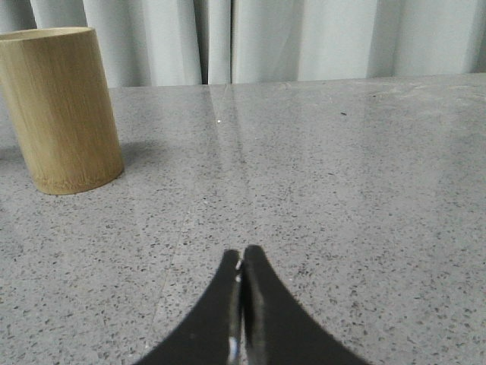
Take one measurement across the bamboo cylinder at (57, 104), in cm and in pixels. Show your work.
Actual span ≈ 14.6 cm
Endpoints: (42, 29), (76, 192)
Apparent span = √((76 - 42)² + (192 - 29)²) = 167 px
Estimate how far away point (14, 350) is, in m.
0.187
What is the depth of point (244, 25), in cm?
61.7
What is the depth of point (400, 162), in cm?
35.3
